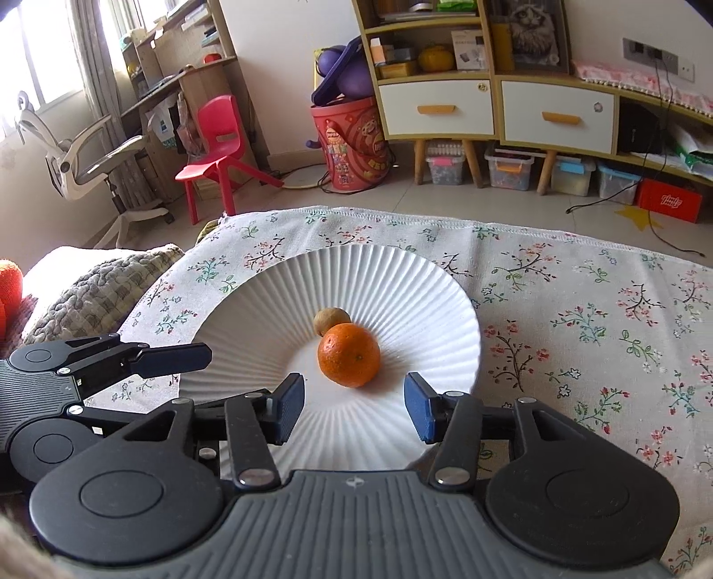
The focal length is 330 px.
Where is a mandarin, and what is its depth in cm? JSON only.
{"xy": [347, 352], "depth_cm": 20.2}
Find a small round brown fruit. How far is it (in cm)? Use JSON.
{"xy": [328, 318], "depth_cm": 23.2}
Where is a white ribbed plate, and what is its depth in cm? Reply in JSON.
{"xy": [419, 314], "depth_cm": 23.3}
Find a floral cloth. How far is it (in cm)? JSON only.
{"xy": [600, 330], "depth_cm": 21.3}
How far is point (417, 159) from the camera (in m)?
1.081
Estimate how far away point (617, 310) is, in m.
0.221
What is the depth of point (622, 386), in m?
0.174
